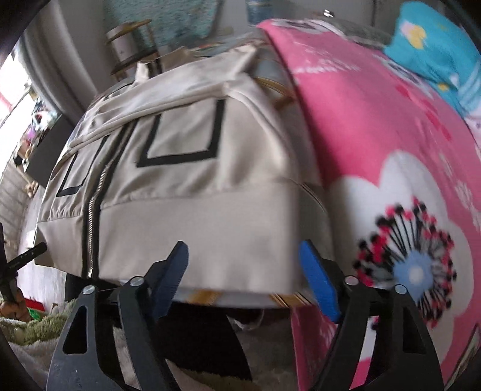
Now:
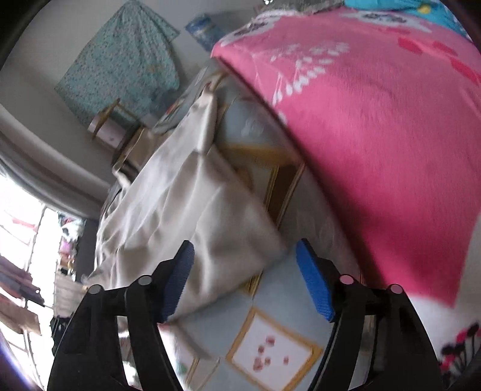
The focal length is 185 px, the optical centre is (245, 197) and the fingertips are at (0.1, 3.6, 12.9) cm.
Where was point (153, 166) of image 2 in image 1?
[185, 70]
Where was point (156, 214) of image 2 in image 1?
[176, 99]
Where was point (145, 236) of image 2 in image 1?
[158, 110]
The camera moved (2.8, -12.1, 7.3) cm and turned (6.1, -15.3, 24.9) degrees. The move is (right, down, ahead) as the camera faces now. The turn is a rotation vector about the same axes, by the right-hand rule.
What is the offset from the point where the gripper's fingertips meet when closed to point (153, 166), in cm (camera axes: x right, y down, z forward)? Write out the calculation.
Match in image 1: (185, 70)
Lens distortion: too large to triangulate
Depth ~ 30.5 cm
Right of the camera ~ -16.8 cm
Down from the camera ~ -5.7 cm
Offset = (right, down, depth) - fingertips = (-16.8, -5.7, 30.5) - (0.1, 3.6, 12.9) = (-16.9, -9.3, 17.6) cm
Between the fingers? no
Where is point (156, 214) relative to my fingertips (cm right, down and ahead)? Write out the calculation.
Match in image 1: (176, 99)
Lens distortion: too large to triangulate
Depth ~ 23.1 cm
Right of the camera ~ -12.2 cm
Down from the camera ~ 2.3 cm
Offset = (right, down, depth) - fingertips = (-12.2, 2.3, 23.1) - (0.1, 3.6, 12.9) = (-12.3, -1.3, 10.2) cm
Between the fingers? no
